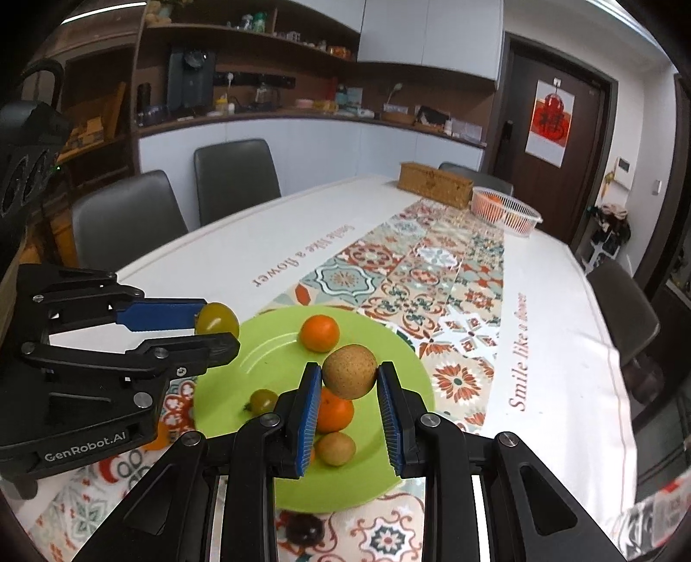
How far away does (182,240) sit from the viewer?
0.459 meters

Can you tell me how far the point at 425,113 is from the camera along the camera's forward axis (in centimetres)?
161.4

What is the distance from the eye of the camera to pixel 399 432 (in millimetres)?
77

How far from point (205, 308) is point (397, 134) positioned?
1934 millimetres

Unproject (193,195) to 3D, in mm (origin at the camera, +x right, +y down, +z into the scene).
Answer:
(-622, -406, 872)

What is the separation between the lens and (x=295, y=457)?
0.068m

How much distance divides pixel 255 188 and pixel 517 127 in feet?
6.588

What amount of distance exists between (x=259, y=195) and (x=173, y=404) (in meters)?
1.015

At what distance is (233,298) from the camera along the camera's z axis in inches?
13.42

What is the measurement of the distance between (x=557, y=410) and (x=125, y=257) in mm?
1041

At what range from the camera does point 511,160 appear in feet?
5.438

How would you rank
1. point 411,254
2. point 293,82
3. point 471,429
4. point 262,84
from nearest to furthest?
point 471,429
point 411,254
point 262,84
point 293,82

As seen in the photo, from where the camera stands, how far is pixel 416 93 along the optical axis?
62.46 inches

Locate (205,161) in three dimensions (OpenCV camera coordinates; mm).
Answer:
(-551, -519, 815)

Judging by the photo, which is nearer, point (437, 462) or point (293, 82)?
point (437, 462)

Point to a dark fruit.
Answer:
(305, 530)

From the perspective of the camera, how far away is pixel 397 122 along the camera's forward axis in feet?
5.438

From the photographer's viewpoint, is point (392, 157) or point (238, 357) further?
point (392, 157)
